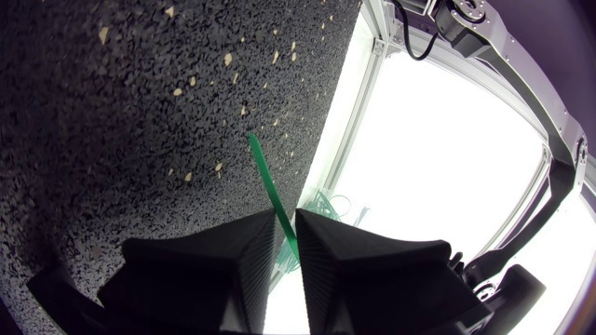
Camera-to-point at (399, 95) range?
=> 551 millimetres
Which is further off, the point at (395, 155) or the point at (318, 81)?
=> the point at (395, 155)
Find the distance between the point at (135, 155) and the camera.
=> 61 millimetres
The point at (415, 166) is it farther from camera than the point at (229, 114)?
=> yes
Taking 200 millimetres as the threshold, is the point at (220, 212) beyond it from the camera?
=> no
